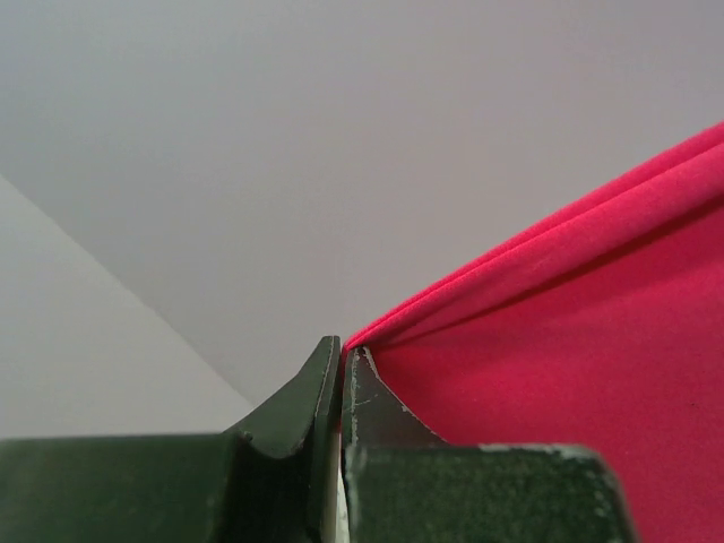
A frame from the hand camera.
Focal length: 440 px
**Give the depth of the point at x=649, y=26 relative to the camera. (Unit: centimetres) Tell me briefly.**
In this image, the depth of the point at x=649, y=26 is roughly 42.7 centimetres.

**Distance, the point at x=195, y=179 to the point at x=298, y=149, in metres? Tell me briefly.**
Measured in 3D, the distance from the point at x=195, y=179 to the point at x=298, y=149 is 0.106 metres.

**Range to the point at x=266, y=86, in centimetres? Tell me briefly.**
From the viewpoint of this photo, the point at x=266, y=86 is 40.1 centimetres away.

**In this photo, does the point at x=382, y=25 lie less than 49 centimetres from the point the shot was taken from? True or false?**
True

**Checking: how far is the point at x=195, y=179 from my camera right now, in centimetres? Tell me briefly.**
The camera is separated from the point at x=195, y=179 by 43.6 centimetres.

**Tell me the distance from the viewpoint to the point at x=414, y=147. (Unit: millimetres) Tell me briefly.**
The point at x=414, y=147 sits 455 millimetres from the camera.

